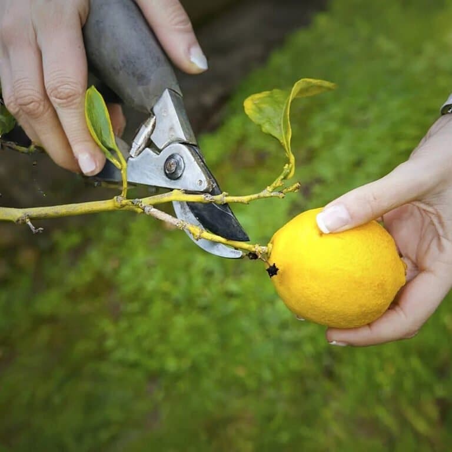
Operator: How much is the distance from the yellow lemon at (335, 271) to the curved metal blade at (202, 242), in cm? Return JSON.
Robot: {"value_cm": 8.2}
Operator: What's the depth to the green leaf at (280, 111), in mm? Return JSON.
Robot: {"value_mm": 481}
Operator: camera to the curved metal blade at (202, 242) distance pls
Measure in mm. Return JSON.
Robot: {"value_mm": 493}
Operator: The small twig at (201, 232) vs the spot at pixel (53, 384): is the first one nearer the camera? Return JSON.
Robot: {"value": true}
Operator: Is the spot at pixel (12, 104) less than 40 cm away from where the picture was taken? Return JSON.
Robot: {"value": false}
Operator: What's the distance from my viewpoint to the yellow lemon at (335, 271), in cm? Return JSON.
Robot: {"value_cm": 45.9}
